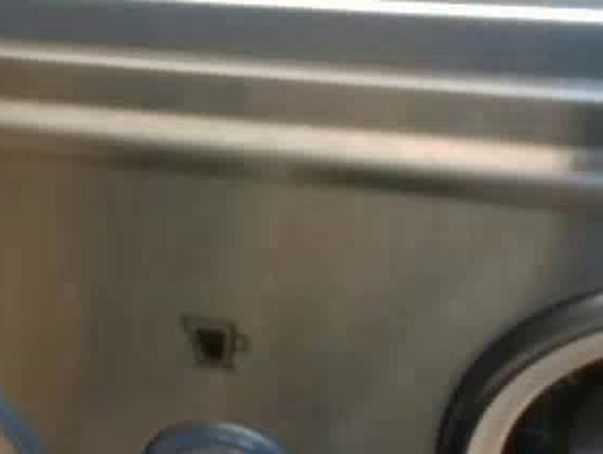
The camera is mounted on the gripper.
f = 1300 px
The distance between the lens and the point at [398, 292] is one hundred five millimetres.
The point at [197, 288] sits one hundred eleven millimetres from the camera.
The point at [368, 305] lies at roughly one hundred six millimetres from the camera.
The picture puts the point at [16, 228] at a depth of one hundred fifteen millimetres.
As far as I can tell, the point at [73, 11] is one hundred four millimetres from the camera.
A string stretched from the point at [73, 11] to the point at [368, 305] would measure thirty-three millimetres.
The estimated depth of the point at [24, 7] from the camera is one hundred five millimetres.
